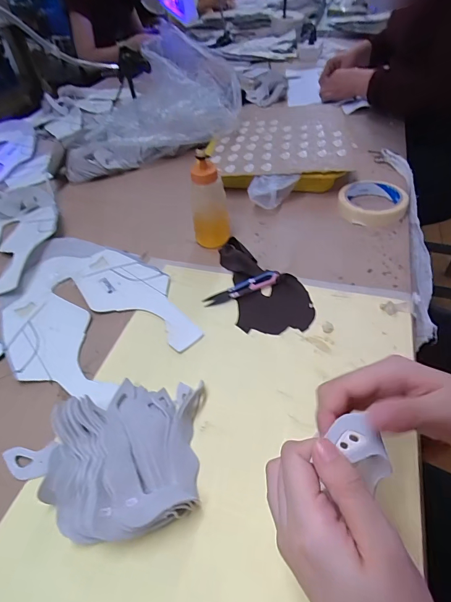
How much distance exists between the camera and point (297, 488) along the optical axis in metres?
0.19

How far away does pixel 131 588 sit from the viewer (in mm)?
251

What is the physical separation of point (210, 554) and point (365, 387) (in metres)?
0.17

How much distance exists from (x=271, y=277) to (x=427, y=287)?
425 millimetres

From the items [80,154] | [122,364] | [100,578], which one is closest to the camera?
[100,578]

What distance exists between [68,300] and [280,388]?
289mm

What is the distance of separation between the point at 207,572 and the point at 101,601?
7.7 cm

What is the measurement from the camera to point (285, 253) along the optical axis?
1.591ft

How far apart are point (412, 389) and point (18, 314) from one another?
433mm

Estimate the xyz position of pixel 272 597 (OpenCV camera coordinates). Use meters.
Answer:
(0.033, 0.205, 0.243)

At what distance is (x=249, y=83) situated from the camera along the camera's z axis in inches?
42.77

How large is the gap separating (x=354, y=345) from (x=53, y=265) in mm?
410

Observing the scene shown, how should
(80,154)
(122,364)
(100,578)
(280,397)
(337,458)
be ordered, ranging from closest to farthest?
1. (337,458)
2. (100,578)
3. (280,397)
4. (122,364)
5. (80,154)

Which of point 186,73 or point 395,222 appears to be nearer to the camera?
point 395,222

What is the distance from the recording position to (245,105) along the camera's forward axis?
99.5cm

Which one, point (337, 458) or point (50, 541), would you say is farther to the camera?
point (50, 541)

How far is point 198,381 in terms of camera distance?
35.8 centimetres

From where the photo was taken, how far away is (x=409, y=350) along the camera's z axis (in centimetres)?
36.1

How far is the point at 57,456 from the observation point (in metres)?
0.29

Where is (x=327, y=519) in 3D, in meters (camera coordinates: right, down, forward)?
(0.051, 0.110, 0.177)

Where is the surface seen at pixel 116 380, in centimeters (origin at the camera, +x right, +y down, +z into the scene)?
(-11.4, 8.3, 36.9)

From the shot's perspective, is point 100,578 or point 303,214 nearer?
point 100,578

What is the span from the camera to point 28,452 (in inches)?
12.44
